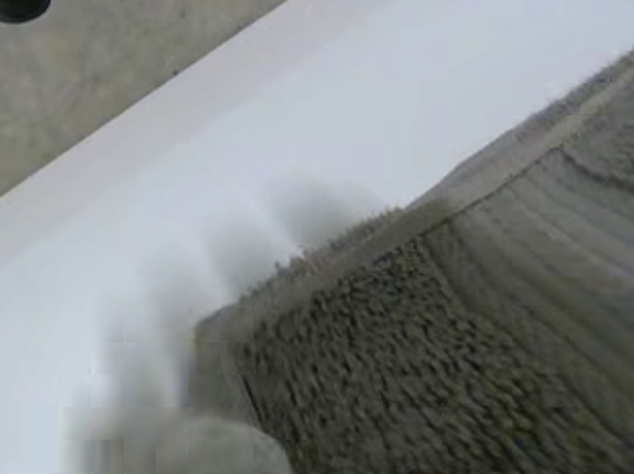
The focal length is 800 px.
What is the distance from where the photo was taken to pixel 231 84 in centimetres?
47.9

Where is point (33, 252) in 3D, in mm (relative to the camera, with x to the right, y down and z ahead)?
(-154, 8, 421)

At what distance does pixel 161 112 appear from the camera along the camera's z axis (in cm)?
50.9

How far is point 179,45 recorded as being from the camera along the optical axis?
0.555 meters

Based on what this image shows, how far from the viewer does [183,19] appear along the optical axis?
0.550 meters

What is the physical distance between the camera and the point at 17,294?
0.384 metres

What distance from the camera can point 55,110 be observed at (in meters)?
0.543

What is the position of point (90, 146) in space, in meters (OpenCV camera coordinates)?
(-0.154, -0.061, 0.528)

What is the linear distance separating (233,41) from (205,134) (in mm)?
142

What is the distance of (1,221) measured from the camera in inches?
19.61

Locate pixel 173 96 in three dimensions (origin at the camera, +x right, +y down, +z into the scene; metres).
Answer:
(-0.096, -0.093, 0.522)

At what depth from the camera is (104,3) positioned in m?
0.529

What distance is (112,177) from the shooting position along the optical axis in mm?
454
